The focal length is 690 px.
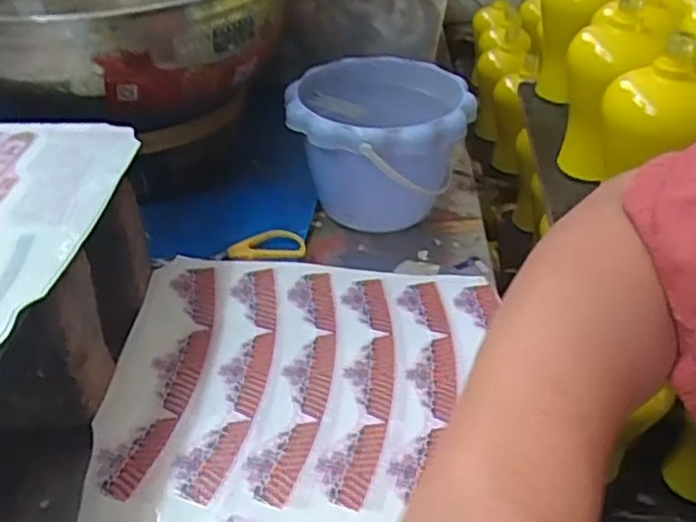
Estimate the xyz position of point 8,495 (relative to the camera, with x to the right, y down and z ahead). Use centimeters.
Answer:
(-19.8, 13.7, 40.5)

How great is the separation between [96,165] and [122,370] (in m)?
0.138

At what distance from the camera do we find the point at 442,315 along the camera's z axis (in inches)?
20.97

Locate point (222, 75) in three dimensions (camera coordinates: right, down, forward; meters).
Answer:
(-0.102, -0.151, 0.563)

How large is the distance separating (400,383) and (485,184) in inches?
34.93

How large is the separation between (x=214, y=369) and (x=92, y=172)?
157mm

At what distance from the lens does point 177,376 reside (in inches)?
18.83

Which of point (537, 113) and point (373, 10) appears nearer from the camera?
point (373, 10)

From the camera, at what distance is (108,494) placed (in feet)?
1.323

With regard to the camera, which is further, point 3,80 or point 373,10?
point 373,10

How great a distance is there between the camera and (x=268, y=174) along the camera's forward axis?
742 mm

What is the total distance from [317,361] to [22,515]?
203mm

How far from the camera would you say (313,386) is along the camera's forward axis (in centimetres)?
47.1

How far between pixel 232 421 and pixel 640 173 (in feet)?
0.932

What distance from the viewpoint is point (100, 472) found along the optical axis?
1.362 feet

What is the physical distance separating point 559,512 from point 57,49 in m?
0.437

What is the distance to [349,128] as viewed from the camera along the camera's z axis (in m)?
0.527

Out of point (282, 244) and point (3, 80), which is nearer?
point (3, 80)

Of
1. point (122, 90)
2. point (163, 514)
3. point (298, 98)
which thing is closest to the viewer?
point (163, 514)

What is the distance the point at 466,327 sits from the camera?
52.4cm

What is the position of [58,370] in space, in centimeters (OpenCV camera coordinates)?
(-17.0, 6.4, 40.7)

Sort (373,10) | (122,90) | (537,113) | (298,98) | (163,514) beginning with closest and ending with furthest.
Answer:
1. (163,514)
2. (122,90)
3. (298,98)
4. (373,10)
5. (537,113)

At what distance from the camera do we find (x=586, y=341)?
0.954 ft
